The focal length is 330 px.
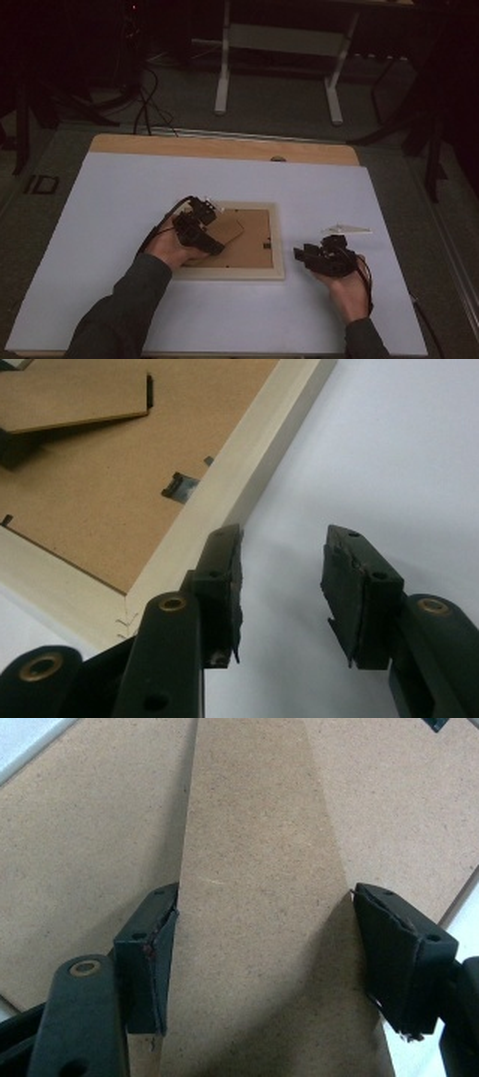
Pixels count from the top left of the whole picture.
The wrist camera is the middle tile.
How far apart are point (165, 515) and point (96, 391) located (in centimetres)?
9.8

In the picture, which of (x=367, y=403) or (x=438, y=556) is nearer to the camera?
(x=438, y=556)

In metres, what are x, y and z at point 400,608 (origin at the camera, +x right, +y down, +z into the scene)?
(0.036, 0.016, 0.071)

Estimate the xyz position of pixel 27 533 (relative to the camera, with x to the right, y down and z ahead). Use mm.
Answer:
(-113, -3, 177)

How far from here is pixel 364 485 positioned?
15.2 cm

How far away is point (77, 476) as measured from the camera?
18.6 cm

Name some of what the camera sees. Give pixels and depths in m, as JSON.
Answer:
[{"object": "metal clip", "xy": [180, 486], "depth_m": 0.163}, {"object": "backing board", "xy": [84, 500], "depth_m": 0.176}]

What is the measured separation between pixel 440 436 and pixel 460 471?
0.023 metres

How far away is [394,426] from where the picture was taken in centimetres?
16.2

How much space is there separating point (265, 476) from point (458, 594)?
0.097 m

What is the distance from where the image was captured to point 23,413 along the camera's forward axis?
0.603 ft

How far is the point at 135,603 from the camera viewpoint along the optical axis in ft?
0.385

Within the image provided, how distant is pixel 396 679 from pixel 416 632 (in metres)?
0.014

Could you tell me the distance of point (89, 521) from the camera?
16.8 centimetres

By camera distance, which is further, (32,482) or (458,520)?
(32,482)

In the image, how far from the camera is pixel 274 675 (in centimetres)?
12.6

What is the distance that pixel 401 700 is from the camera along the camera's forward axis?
6.4cm
